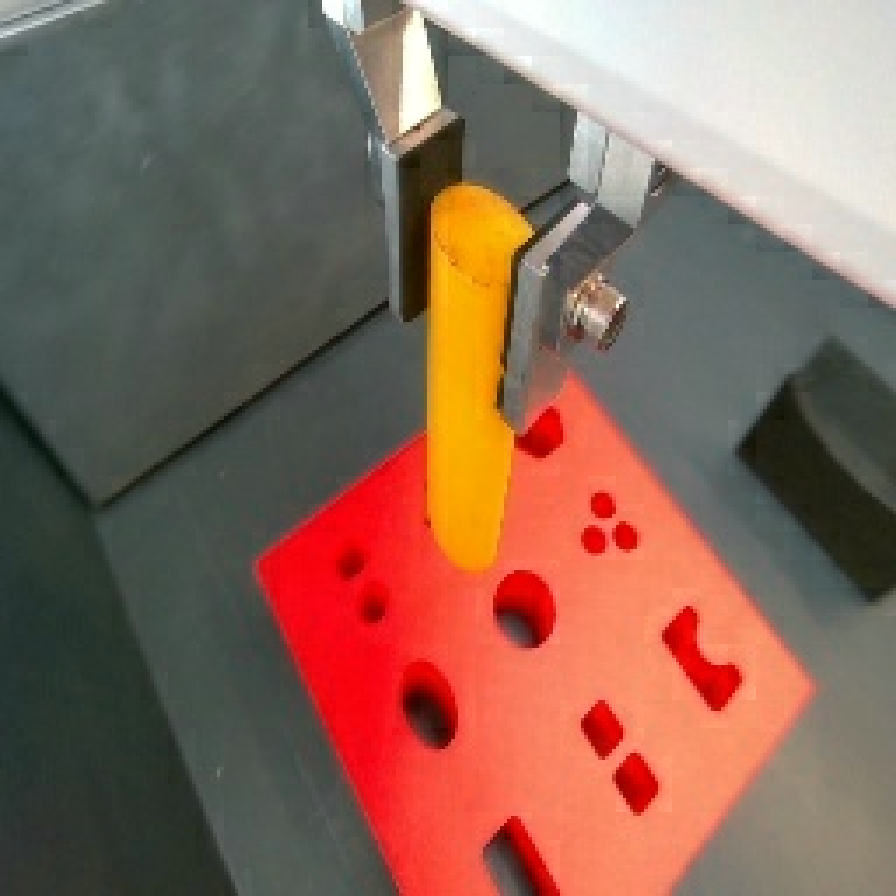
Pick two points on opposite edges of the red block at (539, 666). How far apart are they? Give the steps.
Real span ≈ 22.8 cm
Opposite edges: (362, 799), (704, 543)
Span in pixels = sqrt((704 - 362)^2 + (799 - 543)^2) = 427 px
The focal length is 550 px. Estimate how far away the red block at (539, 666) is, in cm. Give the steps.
Distance from the camera = focal length * real span / span in pixels = 550 * 22.8 / 427 = 29.4 cm
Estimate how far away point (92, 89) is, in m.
0.339
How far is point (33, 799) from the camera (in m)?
0.219
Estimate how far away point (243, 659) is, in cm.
34.3
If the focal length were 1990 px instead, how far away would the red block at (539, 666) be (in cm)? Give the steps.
Distance from the camera = focal length * real span / span in pixels = 1990 * 22.8 / 427 = 106.3 cm
